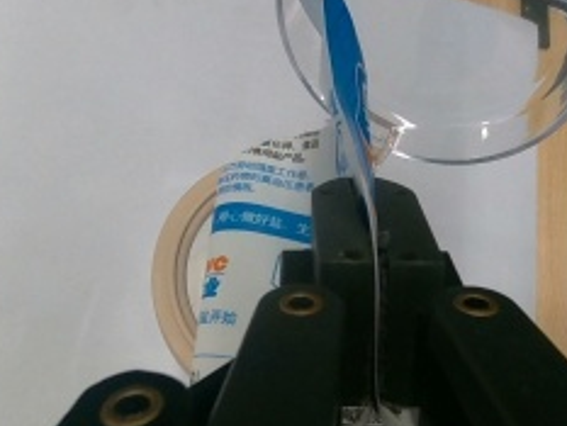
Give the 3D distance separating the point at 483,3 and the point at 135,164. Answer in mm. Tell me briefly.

Somewhere around 241 millimeters.

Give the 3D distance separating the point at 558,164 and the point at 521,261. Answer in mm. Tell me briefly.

Somewhere around 73 millimeters.

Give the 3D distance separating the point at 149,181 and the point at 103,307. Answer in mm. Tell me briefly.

Somewhere around 63 millimeters.

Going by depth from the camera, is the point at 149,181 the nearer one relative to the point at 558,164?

Yes.

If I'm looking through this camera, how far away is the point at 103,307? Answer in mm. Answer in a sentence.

It's roughly 236 millimeters from the lens.

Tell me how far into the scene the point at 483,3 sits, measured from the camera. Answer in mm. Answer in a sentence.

Its depth is about 336 millimeters.

